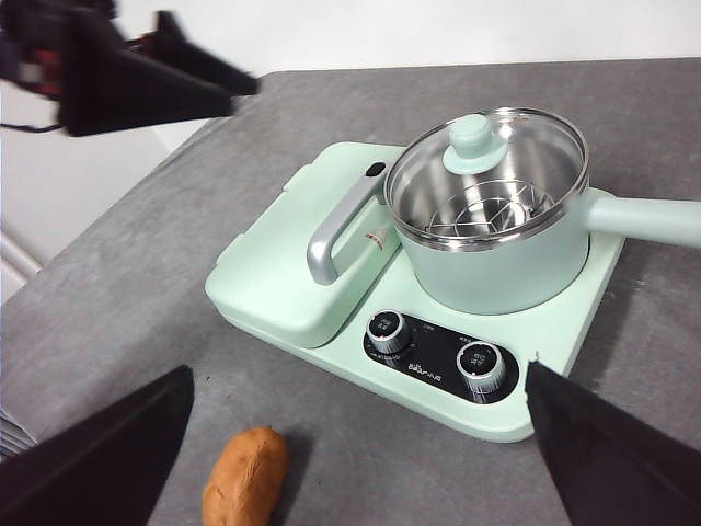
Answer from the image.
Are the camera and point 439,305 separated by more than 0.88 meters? no
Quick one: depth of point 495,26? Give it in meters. ~0.743 meters
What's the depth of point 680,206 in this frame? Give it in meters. ~0.331 meters
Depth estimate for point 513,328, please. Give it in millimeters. ~390 millimeters
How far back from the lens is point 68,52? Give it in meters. ~0.259 meters
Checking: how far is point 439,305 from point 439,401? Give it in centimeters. ~9.1 centimeters
